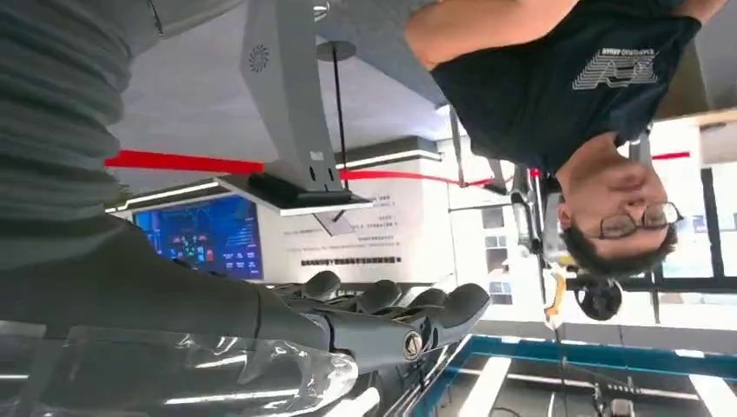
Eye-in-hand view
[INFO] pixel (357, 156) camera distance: 18 feet
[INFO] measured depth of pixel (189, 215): 24 feet
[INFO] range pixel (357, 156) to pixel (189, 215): 13 feet
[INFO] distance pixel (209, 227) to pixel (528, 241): 21 feet
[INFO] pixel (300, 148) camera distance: 4 feet
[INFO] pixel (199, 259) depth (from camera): 24 feet
